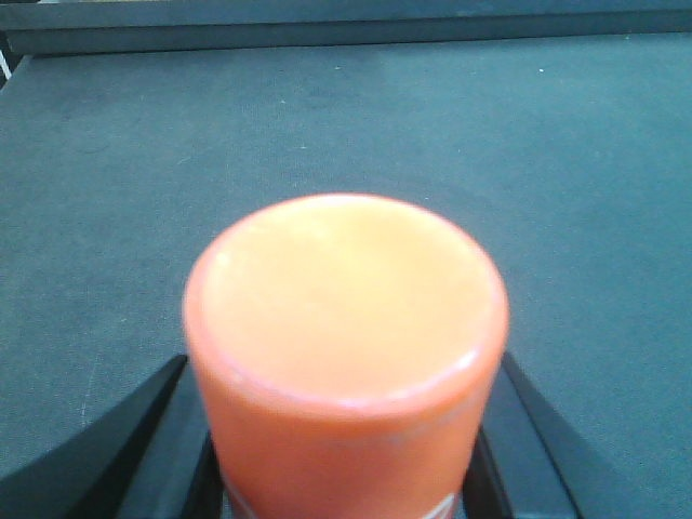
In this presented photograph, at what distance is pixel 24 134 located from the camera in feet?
2.25

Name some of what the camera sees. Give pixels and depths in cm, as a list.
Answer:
- orange cylinder (347, 325): 7.4 cm

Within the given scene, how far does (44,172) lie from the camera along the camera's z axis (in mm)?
627

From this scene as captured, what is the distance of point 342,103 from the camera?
0.73m

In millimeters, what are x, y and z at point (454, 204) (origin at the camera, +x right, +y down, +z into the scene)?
(126, -37, 577)

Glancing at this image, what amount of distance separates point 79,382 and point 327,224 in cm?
39.9

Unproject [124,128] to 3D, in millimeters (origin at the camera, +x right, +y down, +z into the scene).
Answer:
(-272, -142, 688)

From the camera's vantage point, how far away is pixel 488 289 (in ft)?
0.26

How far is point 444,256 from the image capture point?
0.281 ft

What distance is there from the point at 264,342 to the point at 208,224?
496 millimetres

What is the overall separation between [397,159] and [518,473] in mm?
580

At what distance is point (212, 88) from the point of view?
76.2cm

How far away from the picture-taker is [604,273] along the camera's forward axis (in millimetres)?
503

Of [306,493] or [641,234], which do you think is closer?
[306,493]

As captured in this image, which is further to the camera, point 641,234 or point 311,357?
point 641,234

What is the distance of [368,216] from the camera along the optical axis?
3.69 inches

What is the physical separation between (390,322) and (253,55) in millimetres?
829

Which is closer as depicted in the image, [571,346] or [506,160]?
[571,346]
